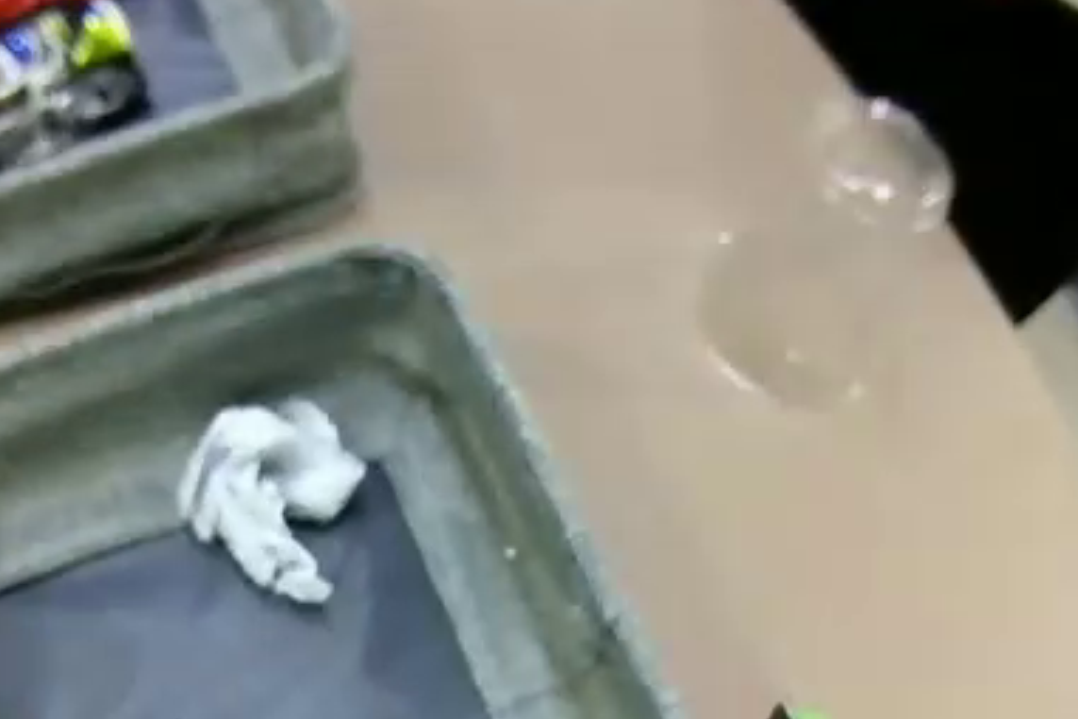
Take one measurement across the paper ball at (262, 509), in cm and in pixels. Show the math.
Real span: about 6.4 cm
Opposite edges: (244, 573), (295, 399)
Span in pixels = sqrt((295 - 244)^2 + (573 - 399)^2) = 181 px
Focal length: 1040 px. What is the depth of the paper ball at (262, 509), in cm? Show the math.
Depth = focal length * real span / span in pixels = 1040 * 6.4 / 181 = 36.8 cm
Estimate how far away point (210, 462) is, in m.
0.34
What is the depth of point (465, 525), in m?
0.36
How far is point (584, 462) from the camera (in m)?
0.40
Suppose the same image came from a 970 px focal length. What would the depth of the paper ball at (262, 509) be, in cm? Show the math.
Depth = focal length * real span / span in pixels = 970 * 6.4 / 181 = 34.3 cm
